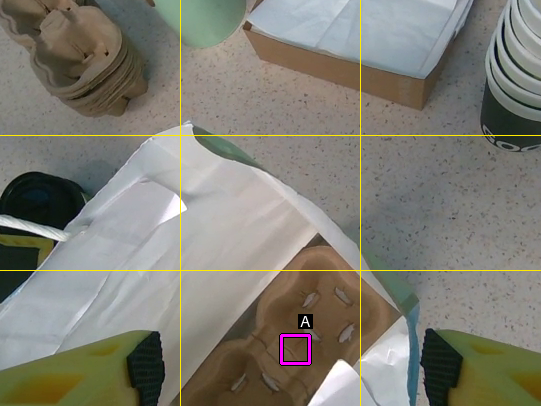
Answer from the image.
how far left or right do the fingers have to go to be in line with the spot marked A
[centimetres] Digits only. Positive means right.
+0.7
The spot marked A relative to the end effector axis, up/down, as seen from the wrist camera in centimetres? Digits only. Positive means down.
+21.0
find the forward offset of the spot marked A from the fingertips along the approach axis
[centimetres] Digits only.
19.7
